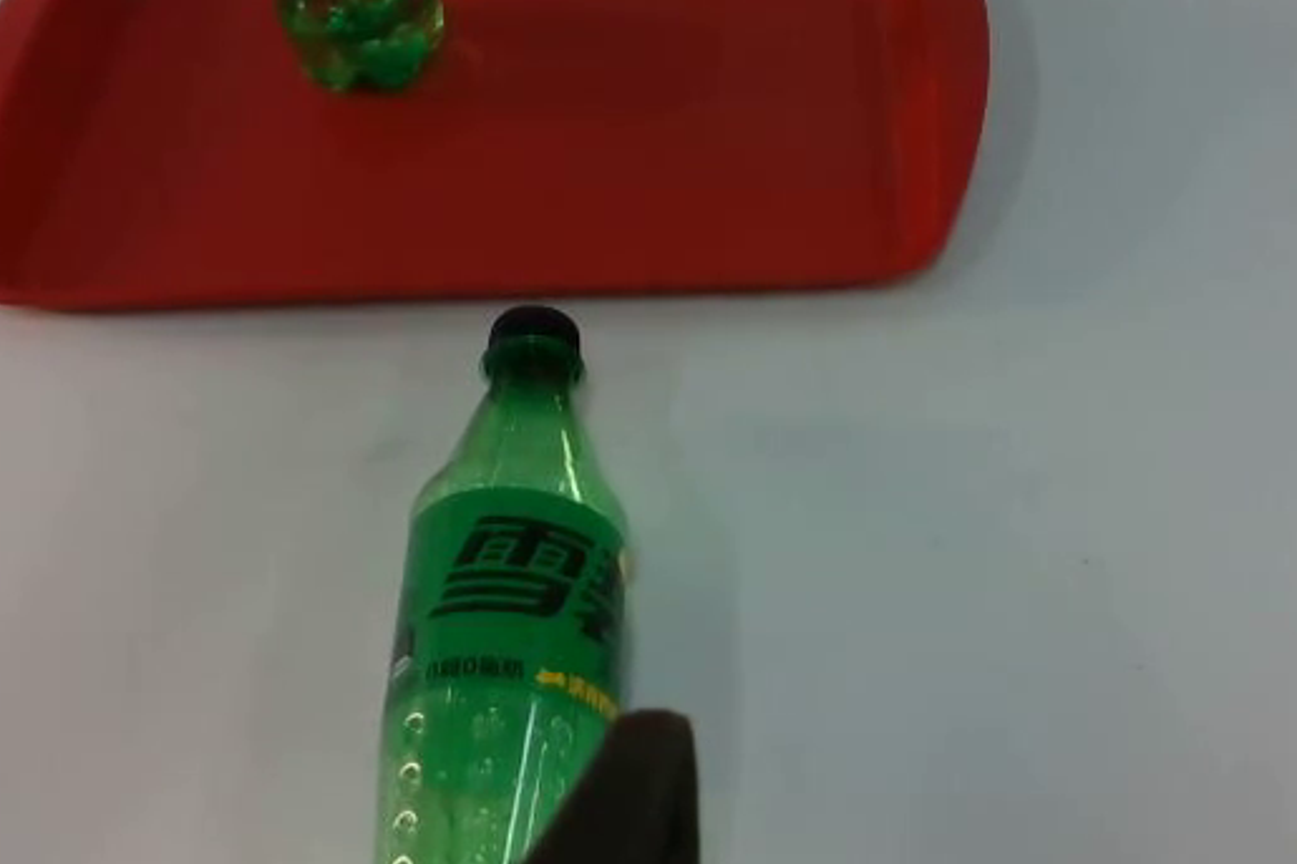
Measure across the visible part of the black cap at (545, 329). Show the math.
True size: about 2.6 cm
Edges: (495, 326), (578, 331)
Apparent size = sqrt((578 - 495)^2 + (331 - 326)^2) = 83 px
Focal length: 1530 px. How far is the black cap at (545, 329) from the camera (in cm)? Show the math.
Distance from the camera = focal length * true size / apparent size = 1530 * 2.6 / 83 = 47.9 cm
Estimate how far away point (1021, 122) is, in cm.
58.9
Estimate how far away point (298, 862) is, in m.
0.407
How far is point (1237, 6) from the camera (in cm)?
62.9
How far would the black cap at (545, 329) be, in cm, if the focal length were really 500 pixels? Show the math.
Distance from the camera = focal length * true size / apparent size = 500 * 2.6 / 83 = 15.7 cm
